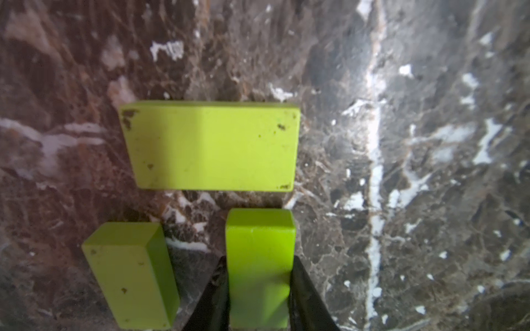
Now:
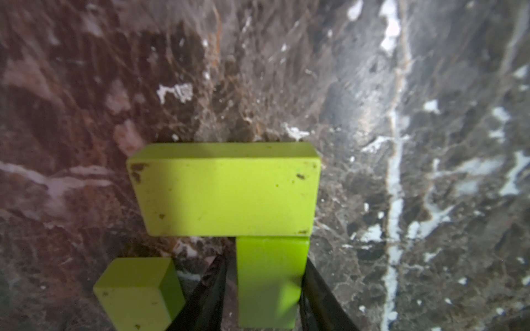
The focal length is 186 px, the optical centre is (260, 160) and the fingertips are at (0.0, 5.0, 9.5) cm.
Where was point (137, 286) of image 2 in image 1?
[125, 245]
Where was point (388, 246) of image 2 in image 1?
[370, 215]
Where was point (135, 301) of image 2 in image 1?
[122, 261]
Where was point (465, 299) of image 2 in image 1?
[446, 275]
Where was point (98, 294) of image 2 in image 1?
[86, 252]
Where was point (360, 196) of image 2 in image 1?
[342, 161]
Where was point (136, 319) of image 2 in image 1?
[122, 281]
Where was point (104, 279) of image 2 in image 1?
[93, 238]
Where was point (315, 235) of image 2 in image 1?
[300, 202]
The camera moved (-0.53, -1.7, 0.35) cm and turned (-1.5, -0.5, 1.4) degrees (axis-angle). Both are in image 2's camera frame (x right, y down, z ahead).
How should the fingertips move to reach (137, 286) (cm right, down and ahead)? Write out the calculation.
In image 1: (125, 245)
Lens distortion: small
With the camera's turn undone = (125, 245) rotated by (1.5, 0.5, -1.4) degrees = (131, 242)
Parallax in y = 242 − 286 = -44 px
Pixels from centre = 242 − 160 = 82 px
Depth = (focal length × move down − pixels from centre × move ahead) / parallax = (186 × (-1.7) − 82 × 0.35) / (-44) = (-316.2 − 28.7) / (-44) = -344.9 / (-44) = 7.8 cm
Right of the camera ≈ -5.2 cm
Down from the camera ≈ 5.0 cm
From the fingertips = (right, down, depth) − fingertips = (-5.2, 5.0, 7.8) − (0.0, 5.0, 9.5) = (-5.2, 0.0, -1.7) cm
Would the fingertips close on that exact spot? no
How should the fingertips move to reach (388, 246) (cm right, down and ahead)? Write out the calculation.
In image 1: (370, 215)
Lens distortion: small
With the camera's turn undone = (370, 215) rotated by (1.5, 0.5, -1.4) degrees = (373, 207)
Parallax in y = 207 − 246 = -39 px
Pixels from centre = 207 − 160 = 47 px
Depth = (focal length × move down − pixels from centre × move ahead) / parallax = (186 × (-1.7) − 47 × 0.35) / (-39) = (-316.2 − 16.45) / (-39) = -332.65 / (-39) = 8.5 cm
Right of the camera ≈ 5.9 cm
Down from the camera ≈ 3.7 cm
From the fingertips = (right, down, depth) − fingertips = (5.9, 3.7, 8.5) − (0.0, 5.0, 9.5) = (5.9, -1.3, -1.0) cm
Would the fingertips close on that exact spot? no
